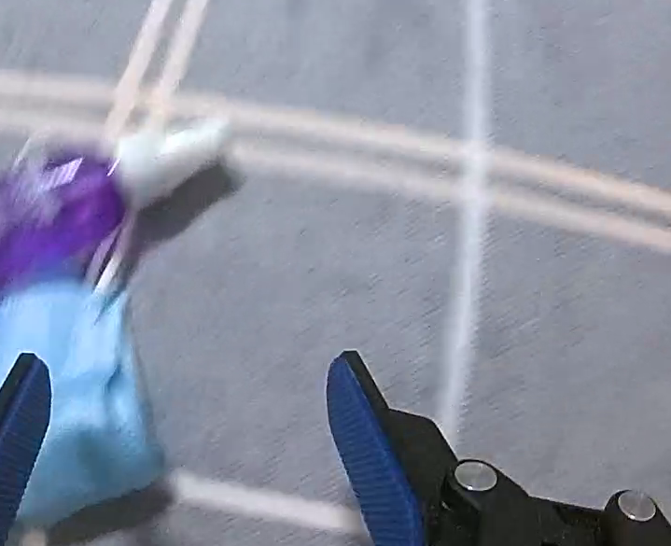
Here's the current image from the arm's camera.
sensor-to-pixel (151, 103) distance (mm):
199
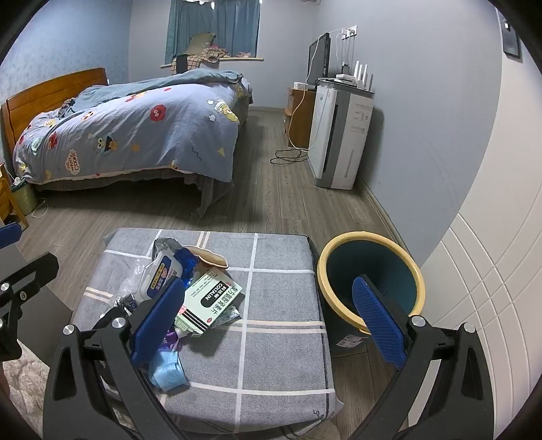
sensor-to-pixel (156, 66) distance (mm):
2349
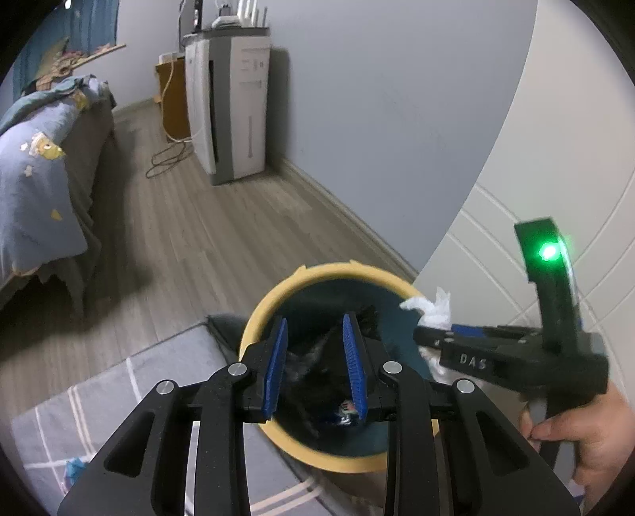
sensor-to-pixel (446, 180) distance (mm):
426
